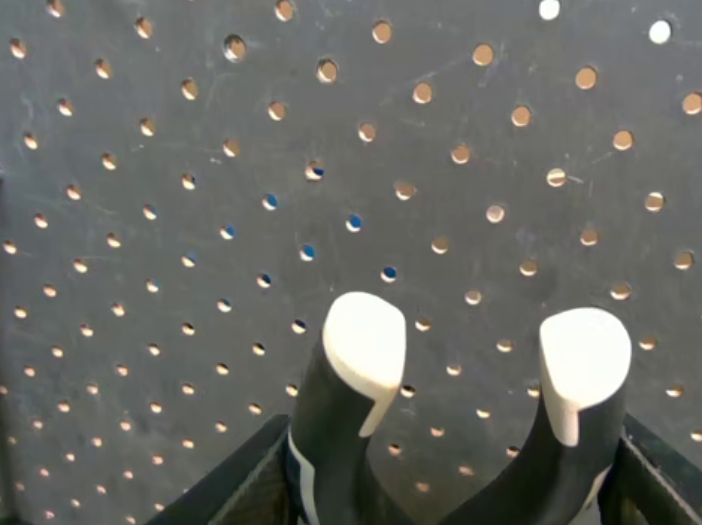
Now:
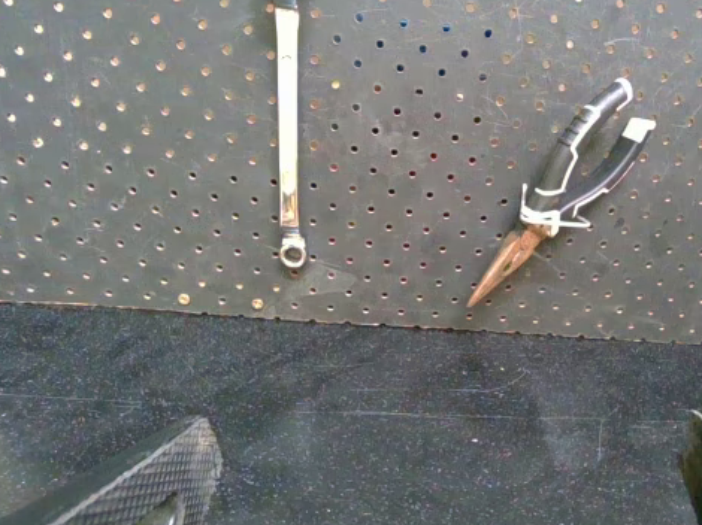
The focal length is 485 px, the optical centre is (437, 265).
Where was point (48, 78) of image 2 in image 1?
out of view
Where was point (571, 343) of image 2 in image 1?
out of view
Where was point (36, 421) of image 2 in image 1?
out of view
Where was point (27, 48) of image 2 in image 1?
out of view
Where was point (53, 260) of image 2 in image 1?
out of view
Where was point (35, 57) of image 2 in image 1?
out of view
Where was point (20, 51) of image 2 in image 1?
out of view
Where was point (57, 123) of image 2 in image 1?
out of view
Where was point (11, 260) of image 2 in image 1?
out of view
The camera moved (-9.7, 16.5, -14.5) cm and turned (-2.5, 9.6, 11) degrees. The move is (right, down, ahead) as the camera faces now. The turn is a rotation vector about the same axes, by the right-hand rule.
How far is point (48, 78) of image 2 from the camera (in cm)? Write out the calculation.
In image 1: out of view, so can't triangulate
Depth by eye ≈ 28.8 cm
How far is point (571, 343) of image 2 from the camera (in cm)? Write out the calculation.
In image 1: out of view, so can't triangulate
Depth by eye ≈ 38.6 cm
